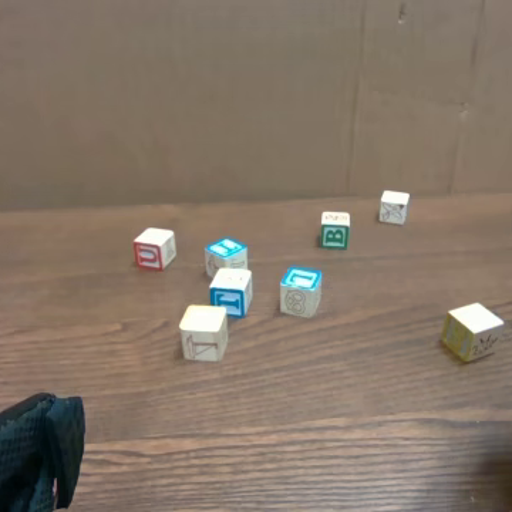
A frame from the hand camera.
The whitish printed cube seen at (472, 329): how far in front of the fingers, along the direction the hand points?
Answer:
21.3 centimeters
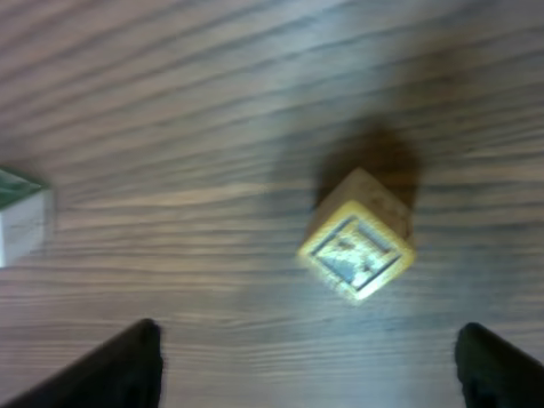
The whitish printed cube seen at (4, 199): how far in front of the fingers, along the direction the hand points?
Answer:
7.2 centimeters
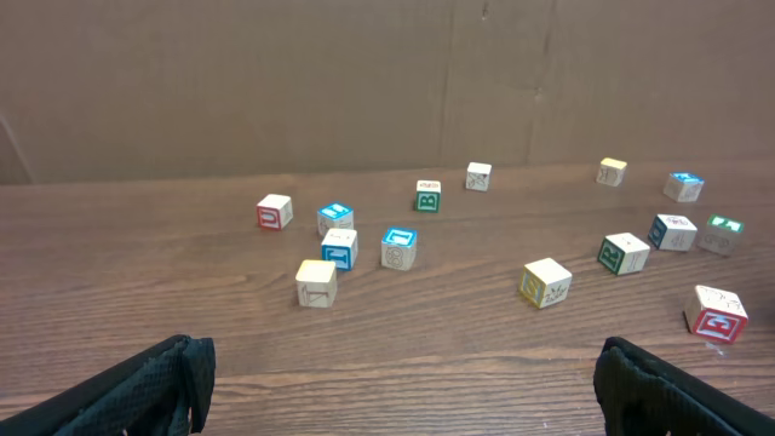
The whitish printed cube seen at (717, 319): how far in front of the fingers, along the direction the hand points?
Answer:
17.7 centimeters
